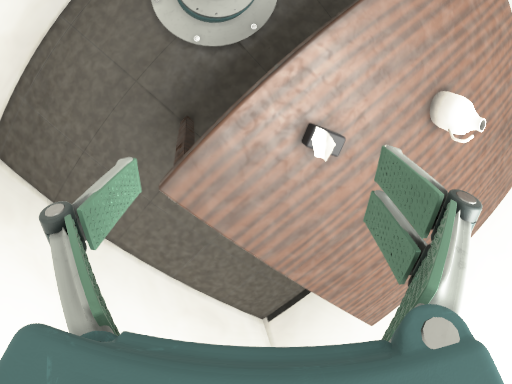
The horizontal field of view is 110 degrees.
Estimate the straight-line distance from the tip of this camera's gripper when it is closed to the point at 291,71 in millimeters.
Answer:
400

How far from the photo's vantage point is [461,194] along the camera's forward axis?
0.10 metres

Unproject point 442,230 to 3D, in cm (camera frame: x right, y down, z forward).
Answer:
(6.9, 1.4, 8.0)

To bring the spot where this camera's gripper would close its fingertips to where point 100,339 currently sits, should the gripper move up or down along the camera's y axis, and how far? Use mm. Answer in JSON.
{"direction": "down", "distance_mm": 48}

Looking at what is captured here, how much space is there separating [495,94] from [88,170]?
1843 millimetres

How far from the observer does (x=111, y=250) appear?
54.53 inches

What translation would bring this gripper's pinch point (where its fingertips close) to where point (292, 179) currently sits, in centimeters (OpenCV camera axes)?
(8.5, -2.1, 44.2)

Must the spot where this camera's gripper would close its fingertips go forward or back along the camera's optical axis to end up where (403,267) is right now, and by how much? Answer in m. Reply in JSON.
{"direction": "back", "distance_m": 0.047}

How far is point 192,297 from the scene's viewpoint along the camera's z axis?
5.499 ft

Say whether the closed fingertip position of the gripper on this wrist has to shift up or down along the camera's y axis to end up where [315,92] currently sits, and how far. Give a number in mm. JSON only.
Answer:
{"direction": "up", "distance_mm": 202}

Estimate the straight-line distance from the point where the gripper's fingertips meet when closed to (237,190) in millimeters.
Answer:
426

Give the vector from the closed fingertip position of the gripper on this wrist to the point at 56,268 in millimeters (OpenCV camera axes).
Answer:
(-80, 39, -93)

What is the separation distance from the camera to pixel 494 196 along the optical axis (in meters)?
0.93

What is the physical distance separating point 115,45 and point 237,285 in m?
1.67

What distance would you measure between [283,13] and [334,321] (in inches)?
75.62

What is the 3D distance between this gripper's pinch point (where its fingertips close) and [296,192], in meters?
0.47

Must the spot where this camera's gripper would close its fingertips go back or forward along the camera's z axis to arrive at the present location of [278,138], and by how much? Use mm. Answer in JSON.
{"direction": "forward", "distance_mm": 384}

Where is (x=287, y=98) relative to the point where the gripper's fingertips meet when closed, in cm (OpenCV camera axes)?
(6.4, -18.3, 34.4)

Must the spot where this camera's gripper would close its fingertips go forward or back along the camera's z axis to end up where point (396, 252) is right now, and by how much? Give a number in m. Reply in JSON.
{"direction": "back", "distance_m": 0.038}

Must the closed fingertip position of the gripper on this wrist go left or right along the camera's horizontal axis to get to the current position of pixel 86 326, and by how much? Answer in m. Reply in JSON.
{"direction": "left", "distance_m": 0.053}
